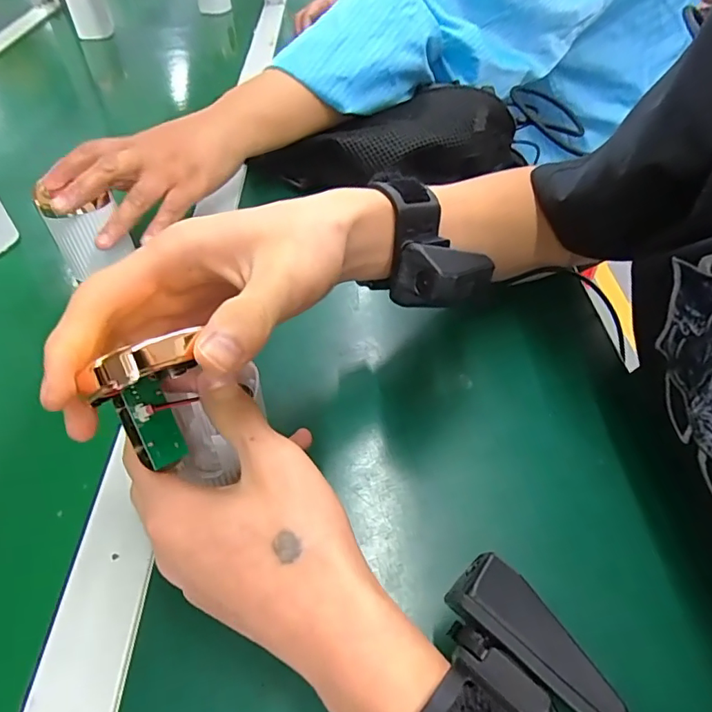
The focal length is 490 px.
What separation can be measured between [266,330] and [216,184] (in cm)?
26.6

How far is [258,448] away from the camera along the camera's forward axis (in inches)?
8.18

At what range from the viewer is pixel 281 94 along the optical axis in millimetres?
431

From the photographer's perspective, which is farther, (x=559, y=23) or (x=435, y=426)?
(x=559, y=23)

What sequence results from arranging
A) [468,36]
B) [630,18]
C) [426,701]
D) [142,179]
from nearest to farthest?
[426,701], [142,179], [468,36], [630,18]

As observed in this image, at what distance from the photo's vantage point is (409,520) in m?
0.272

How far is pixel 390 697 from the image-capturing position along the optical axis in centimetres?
15.9

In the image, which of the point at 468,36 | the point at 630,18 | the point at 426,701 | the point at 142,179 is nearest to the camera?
the point at 426,701

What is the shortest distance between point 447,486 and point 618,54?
650mm

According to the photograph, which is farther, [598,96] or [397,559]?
[598,96]

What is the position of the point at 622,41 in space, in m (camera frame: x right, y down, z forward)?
(0.332, -0.392, 0.645)

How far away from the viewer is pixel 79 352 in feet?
0.598

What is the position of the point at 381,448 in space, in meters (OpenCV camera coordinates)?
(0.015, 0.057, 0.302)

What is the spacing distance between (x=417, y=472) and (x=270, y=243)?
158mm

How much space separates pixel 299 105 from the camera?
17.23 inches

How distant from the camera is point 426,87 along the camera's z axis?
493 mm

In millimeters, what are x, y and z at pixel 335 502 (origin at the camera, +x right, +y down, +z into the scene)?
(-9, 61, 203)

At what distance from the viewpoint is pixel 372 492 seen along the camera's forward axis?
0.282m

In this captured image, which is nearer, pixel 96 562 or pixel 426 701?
pixel 426 701

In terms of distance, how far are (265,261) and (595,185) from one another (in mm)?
185

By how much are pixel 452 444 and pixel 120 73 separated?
0.896 m

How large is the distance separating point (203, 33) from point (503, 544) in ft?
3.290

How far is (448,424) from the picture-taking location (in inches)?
12.44
